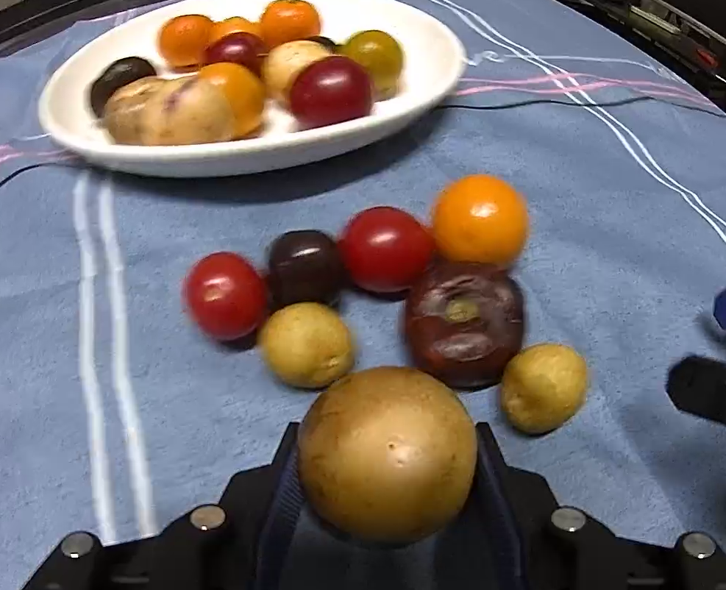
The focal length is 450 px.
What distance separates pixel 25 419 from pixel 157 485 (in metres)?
0.059

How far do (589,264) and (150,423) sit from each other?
0.177 meters

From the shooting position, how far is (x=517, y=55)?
0.303 meters

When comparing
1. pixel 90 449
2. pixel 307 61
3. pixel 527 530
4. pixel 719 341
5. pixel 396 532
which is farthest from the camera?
pixel 307 61

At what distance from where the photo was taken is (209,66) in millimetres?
186

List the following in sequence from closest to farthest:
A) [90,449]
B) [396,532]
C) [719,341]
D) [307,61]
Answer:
[396,532] < [90,449] < [719,341] < [307,61]

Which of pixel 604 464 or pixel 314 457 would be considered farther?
pixel 604 464

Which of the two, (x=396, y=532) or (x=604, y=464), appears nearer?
(x=396, y=532)

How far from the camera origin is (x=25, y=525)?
0.323ft

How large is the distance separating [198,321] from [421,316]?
6.9 centimetres

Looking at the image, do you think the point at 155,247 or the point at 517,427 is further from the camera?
the point at 155,247

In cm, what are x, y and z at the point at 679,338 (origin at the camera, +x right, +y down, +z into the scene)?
(13.0, 1.6, 15.3)

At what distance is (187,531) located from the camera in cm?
7.0

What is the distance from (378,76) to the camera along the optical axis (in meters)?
0.223

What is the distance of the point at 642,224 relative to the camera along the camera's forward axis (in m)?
0.196

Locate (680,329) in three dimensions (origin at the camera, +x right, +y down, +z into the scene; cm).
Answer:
(13.3, 1.3, 15.6)

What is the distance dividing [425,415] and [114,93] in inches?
8.74

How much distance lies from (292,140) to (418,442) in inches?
4.73

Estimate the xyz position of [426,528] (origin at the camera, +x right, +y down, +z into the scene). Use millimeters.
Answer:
(14, 54, 93)

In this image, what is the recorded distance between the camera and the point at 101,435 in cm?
12.1

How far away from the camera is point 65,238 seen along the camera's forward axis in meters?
0.168

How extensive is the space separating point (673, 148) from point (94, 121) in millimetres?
372

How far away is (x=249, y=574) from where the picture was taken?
6.4 cm
